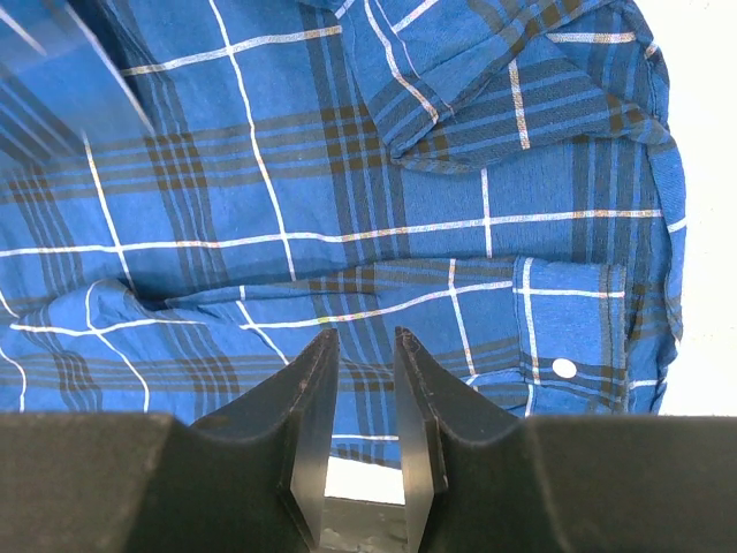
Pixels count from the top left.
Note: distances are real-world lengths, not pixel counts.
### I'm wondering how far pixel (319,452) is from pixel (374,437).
It's about 22.8 centimetres.

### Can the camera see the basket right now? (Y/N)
N

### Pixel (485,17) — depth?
Estimated at 19.0 centimetres.

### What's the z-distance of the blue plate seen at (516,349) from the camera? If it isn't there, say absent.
absent

